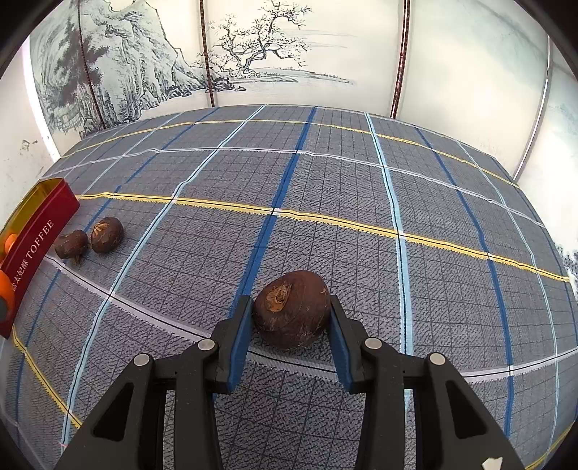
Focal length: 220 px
### Let me know the depth of the brown fruit seen at column 291, row 308. Reply in plain English.
About 3.8 in.

### What's the camera depth reading for the spot at pixel column 128, row 169? Reply in plain English.
9.8 in from the camera.

### The brown fruit seen at column 291, row 308 from the spot at pixel column 272, row 279, distance? Reply in plain English.
roughly 1.7 in

